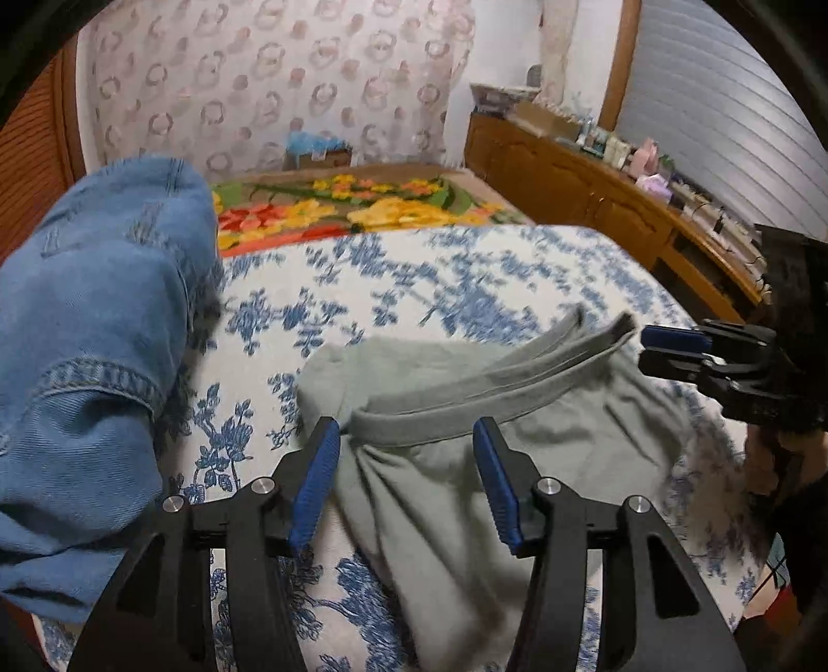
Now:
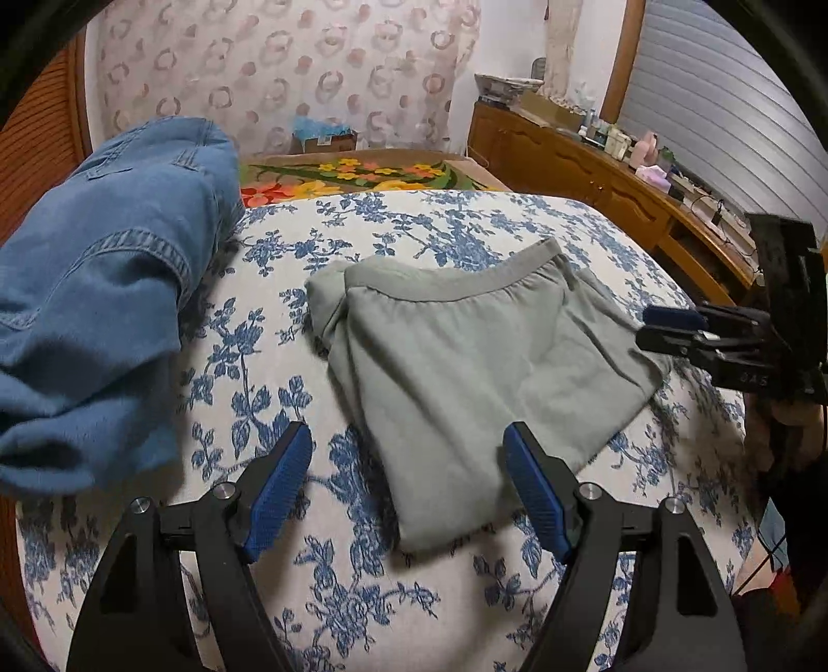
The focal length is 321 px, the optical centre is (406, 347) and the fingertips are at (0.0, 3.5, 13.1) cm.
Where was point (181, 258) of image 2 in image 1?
[143, 379]
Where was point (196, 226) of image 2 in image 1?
[159, 323]
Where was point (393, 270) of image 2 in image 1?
[397, 354]
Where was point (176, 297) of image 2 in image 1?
[147, 422]
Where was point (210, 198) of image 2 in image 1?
[175, 279]
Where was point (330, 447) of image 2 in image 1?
[338, 571]
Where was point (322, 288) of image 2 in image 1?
[315, 394]
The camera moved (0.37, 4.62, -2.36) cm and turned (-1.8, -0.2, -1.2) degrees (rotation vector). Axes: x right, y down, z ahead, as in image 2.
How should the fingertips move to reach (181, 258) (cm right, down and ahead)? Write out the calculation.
Same point in image 1: (143, 379)
Lens distortion: too large to triangulate
Depth by eye ≈ 11.2 cm
Right of the camera ≈ -9.9 cm
Down from the camera ≈ -4.0 cm
Offset = (right, down, depth) - fingertips = (-9.9, -4.0, 11.2) - (0.0, 3.5, 13.1) = (-9.9, -7.5, -1.9) cm
Would the fingertips close on that exact spot? no
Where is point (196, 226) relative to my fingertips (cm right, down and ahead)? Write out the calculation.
Same point in image 1: (159, 323)
Lens distortion: too large to triangulate
Depth by eye ≈ 12.6 cm
Right of the camera ≈ -10.4 cm
Down from the camera ≈ -6.1 cm
Offset = (right, down, depth) - fingertips = (-10.4, -6.1, 12.6) - (0.0, 3.5, 13.1) = (-10.4, -9.6, -0.5) cm
Would the fingertips close on that exact spot? no
